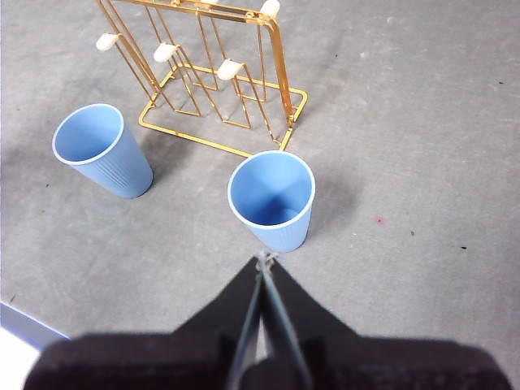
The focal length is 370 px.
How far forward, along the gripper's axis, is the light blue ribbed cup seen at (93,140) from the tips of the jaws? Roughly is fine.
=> around 35 centimetres
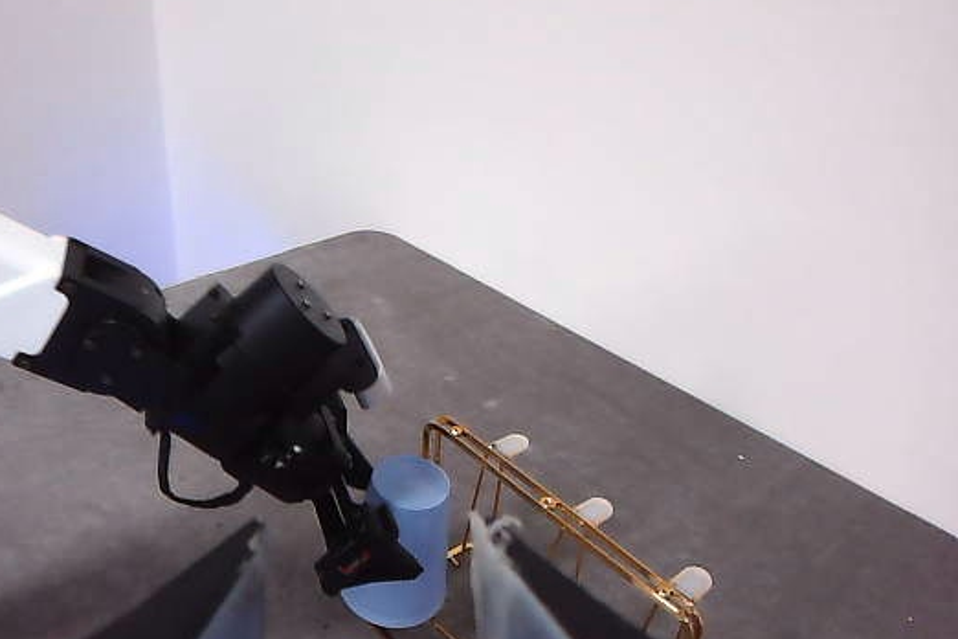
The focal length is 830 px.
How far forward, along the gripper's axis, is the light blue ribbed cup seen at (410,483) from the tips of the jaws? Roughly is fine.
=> around 38 centimetres
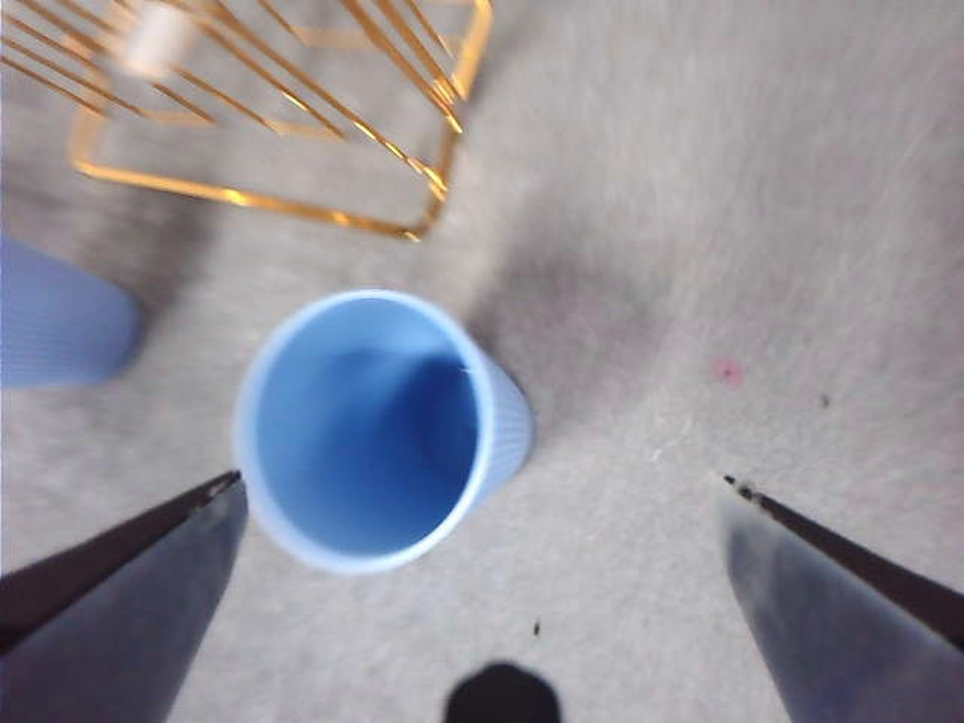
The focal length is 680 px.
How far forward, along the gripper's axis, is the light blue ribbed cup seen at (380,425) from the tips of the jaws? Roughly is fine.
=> around 15 centimetres
